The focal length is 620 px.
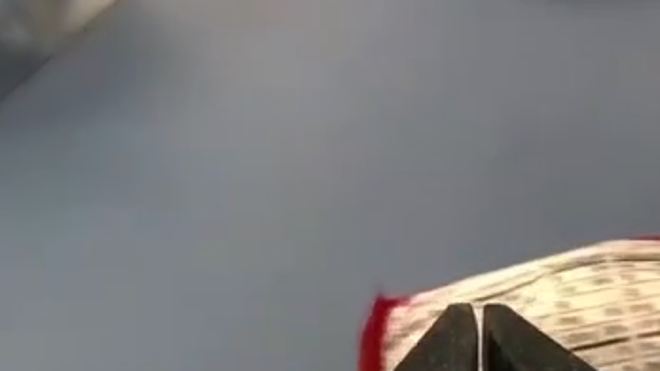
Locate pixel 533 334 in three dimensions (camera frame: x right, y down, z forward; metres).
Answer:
(0.030, 0.022, 0.086)

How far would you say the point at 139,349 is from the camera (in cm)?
20.7

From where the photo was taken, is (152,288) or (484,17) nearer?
(152,288)

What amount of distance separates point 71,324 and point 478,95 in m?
0.176

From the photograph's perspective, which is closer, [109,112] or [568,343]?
[568,343]

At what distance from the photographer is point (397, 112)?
26.0 cm

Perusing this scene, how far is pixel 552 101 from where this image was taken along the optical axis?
239mm

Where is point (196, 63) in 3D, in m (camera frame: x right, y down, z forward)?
(-0.066, -0.062, 0.331)

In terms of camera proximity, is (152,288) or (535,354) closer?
(535,354)

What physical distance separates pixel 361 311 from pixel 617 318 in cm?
9.0

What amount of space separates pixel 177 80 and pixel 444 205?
0.556ft

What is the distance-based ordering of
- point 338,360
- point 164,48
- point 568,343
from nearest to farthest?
point 568,343, point 338,360, point 164,48

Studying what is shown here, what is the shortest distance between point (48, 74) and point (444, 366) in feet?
1.122

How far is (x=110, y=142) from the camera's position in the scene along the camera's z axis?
29.9 cm

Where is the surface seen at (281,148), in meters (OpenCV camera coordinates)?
(-0.019, -0.015, 0.264)

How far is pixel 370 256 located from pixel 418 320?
6.1 cm

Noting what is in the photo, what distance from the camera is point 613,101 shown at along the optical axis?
9.03 inches

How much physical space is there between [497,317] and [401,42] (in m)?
0.222

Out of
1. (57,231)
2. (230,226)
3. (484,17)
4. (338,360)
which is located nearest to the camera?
(338,360)

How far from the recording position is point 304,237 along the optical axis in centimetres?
22.3

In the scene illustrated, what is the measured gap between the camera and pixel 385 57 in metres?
0.291

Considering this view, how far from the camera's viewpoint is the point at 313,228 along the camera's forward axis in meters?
0.225

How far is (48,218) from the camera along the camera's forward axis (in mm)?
271
